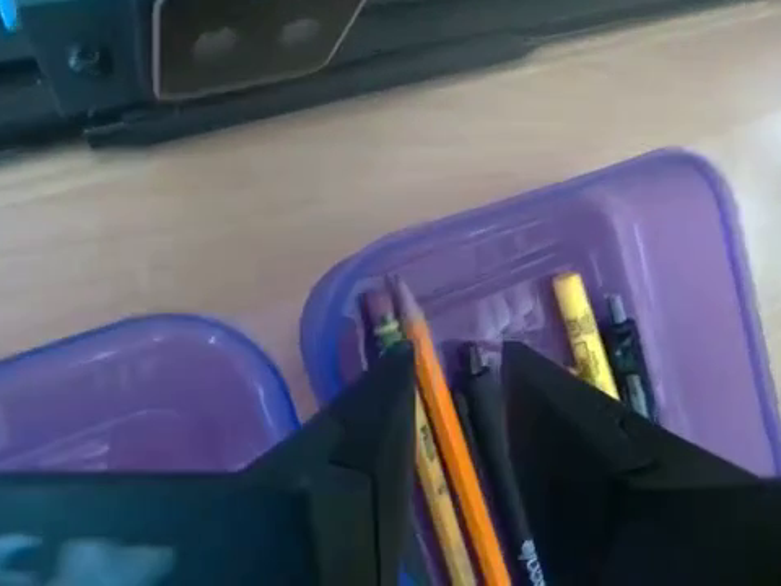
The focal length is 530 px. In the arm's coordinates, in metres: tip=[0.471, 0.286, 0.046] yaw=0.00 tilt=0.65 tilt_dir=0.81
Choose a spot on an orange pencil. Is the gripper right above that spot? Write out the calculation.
Orange pencil: pixel (409, 311)
Where the gripper would land: (378, 373)
Error right in the picture ≈ 0.008 m
Error up in the picture ≈ 0.017 m
Picture right, in the arm's axes = (cos(yaw), sin(yaw)) = (cos(0.00), sin(0.00)) = (1.000, 0.000)
Picture up, in the arm's axes = (-sin(yaw), cos(yaw)) = (0.000, 1.000)
Move = error right × picture right + error up × picture up = 0.008 × (1.000, 0.000) + 0.017 × (0.000, 1.000) = (0.008, 0.017) m
New position = tip + move = (0.471, 0.286) + (0.008, 0.017) = (0.479, 0.303) m
Length of the move = √(0.008² + 0.017²) = 0.019 m
Lined up (within 0.02 m)? 0.019 < 0.02, so yes
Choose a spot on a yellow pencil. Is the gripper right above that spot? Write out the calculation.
Yellow pencil: pixel (575, 306)
Where the gripper would land: (378, 373)
Error right in the picture ≈ 0.066 m
Error up in the picture ≈ 0.020 m
Picture right, in the arm's axes = (cos(yaw), sin(yaw)) = (cos(0.00), sin(0.00)) = (1.000, 0.000)
Picture up, in the arm's axes = (-sin(yaw), cos(yaw)) = (0.000, 1.000)
Move = error right × picture right + error up × picture up = 0.066 × (1.000, 0.000) + 0.020 × (0.000, 1.000) = (0.066, 0.020) m
New position = tip + move = (0.471, 0.286) + (0.066, 0.020) = (0.537, 0.306) m
Length of the move = √(0.066² + 0.020²) = 0.069 m
Lined up (within 0.02 m)? 0.069 ≥ 0.02, so no
